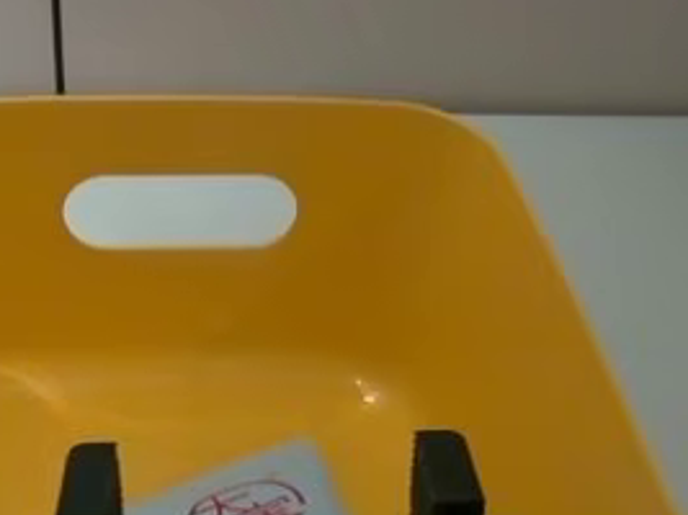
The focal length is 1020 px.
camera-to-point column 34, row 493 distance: 343 millimetres
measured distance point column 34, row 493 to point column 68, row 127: 128 millimetres
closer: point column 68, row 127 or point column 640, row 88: point column 68, row 127
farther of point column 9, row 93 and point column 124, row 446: point column 9, row 93
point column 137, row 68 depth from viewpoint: 515 millimetres
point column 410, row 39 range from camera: 526 millimetres
